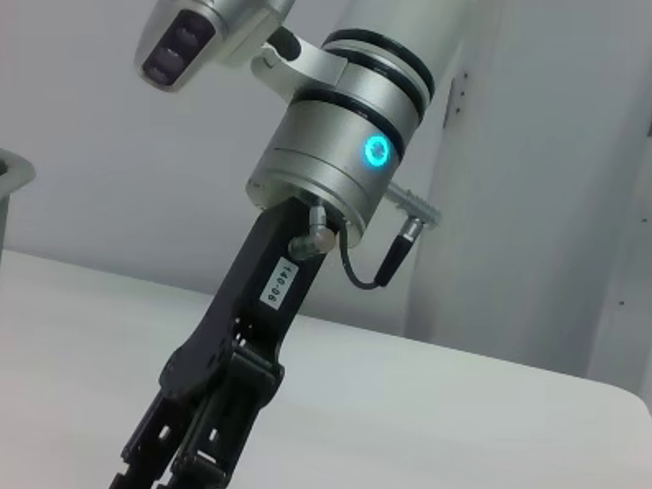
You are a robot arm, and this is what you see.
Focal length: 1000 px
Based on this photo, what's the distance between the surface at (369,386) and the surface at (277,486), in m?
0.177 m
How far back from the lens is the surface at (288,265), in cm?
40.4 cm
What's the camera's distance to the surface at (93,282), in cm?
84.1 cm
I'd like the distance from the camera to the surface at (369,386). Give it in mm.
730 mm
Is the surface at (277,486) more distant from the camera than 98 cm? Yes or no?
no
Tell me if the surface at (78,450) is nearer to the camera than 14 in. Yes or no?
no
